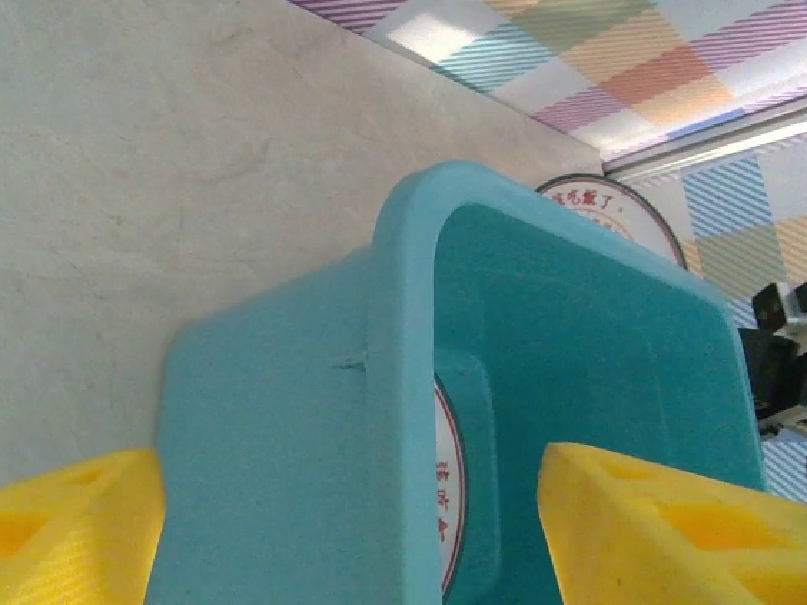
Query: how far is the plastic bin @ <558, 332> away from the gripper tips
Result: 12.9 in
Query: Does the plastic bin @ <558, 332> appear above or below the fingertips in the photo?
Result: above
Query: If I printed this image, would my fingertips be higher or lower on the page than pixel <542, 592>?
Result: higher
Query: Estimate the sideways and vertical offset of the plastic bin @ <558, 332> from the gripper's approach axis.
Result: right: 5.8 in, down: 5.5 in
